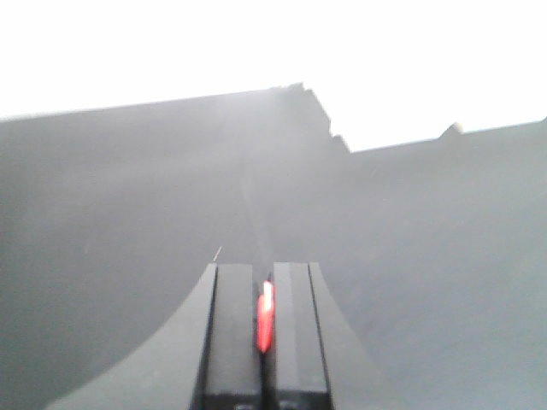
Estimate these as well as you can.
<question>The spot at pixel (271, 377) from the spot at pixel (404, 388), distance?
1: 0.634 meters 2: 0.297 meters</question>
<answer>2</answer>
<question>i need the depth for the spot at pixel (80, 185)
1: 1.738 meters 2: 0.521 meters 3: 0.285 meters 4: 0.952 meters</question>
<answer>2</answer>
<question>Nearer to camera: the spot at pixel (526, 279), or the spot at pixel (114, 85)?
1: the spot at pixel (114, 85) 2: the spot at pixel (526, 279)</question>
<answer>2</answer>
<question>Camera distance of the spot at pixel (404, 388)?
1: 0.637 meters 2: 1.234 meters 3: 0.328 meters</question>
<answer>3</answer>
